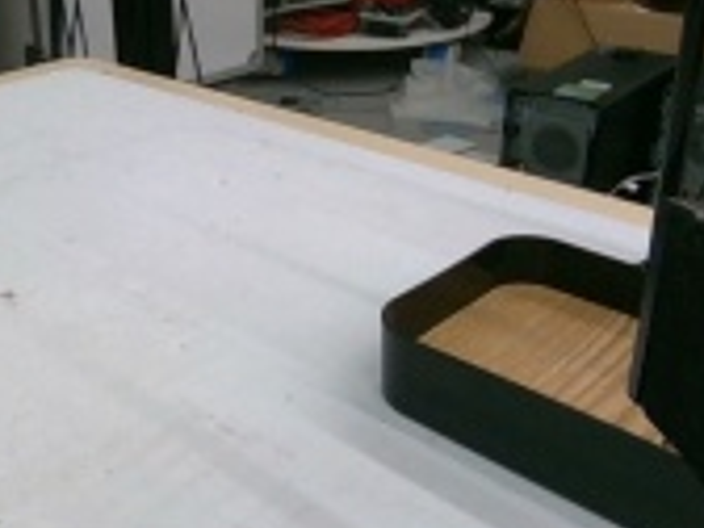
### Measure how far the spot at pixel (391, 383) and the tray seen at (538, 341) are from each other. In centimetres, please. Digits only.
6.2

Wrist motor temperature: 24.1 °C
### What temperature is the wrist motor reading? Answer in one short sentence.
The wrist motor is reading 24.1 °C.

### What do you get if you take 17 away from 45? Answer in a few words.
Twenty-eight

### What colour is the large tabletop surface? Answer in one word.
White

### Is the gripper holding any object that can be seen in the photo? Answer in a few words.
Nothing visible

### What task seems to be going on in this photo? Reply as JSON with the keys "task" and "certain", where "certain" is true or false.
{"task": "unclear, perhaps reaching toward or into a tray on a table", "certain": false}

